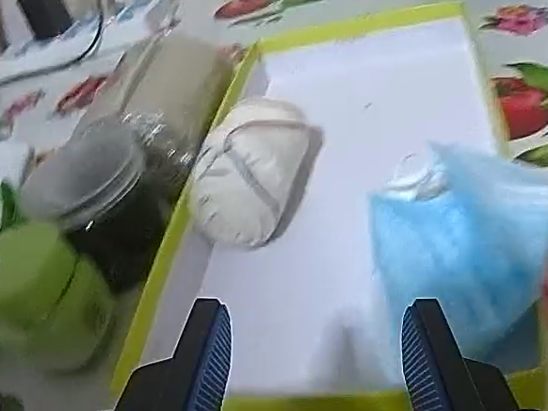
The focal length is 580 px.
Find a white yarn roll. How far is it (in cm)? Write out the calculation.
Pixel: (244, 178)
Endpoints: (201, 150), (293, 190)
Size in the image = sqrt((293 - 201)^2 + (190 - 150)^2) = 100 px
Actual size: about 4.7 cm
Distance = focal length * actual size / size in the image = 580 * 4.7 / 100 = 27.3 cm
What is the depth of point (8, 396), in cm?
24.3
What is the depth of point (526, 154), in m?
0.279
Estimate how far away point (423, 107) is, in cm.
33.2
